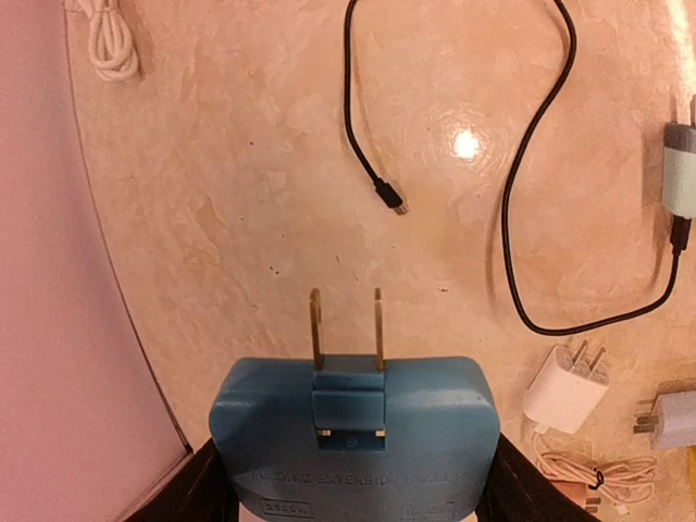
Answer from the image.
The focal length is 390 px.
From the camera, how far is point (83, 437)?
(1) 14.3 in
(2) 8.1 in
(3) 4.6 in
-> 1
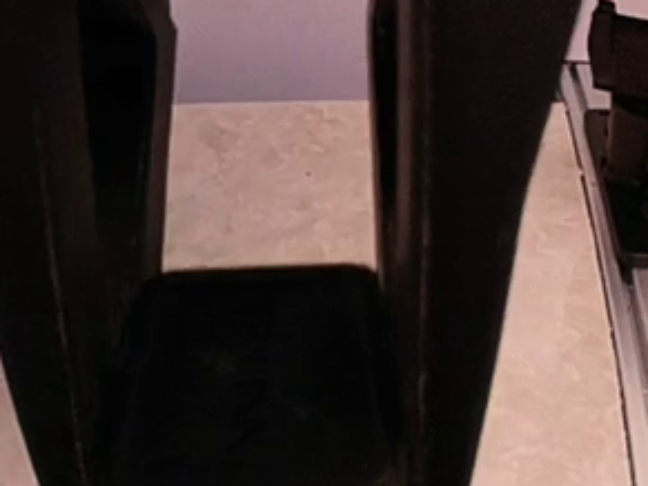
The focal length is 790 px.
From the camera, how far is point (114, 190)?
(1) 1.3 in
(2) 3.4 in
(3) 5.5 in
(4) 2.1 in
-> 2
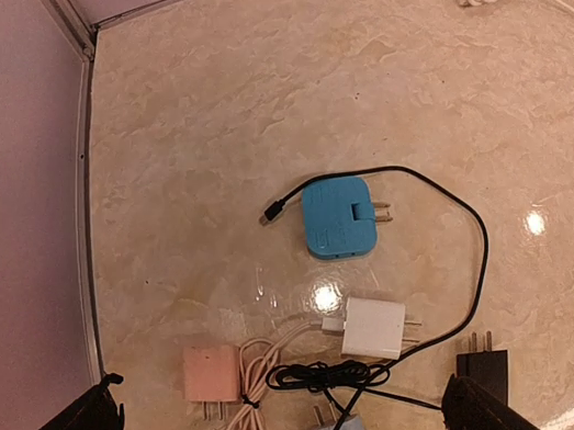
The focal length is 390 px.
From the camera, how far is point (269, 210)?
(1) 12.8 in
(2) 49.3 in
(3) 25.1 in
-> 1
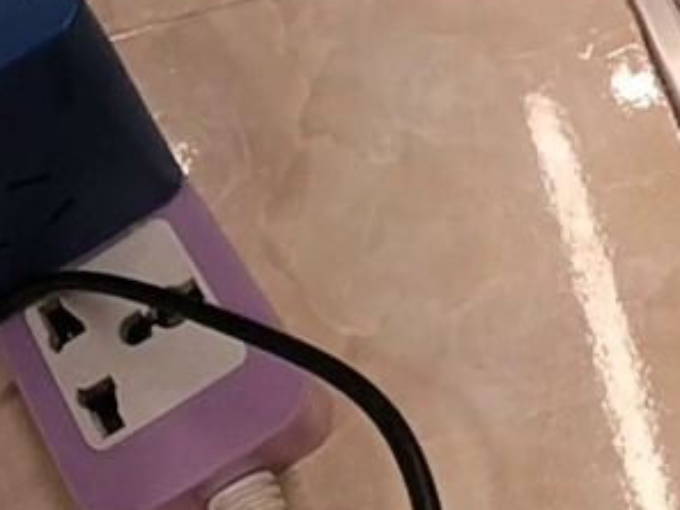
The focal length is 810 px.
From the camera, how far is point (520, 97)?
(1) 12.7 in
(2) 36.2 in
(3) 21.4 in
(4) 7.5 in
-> 4
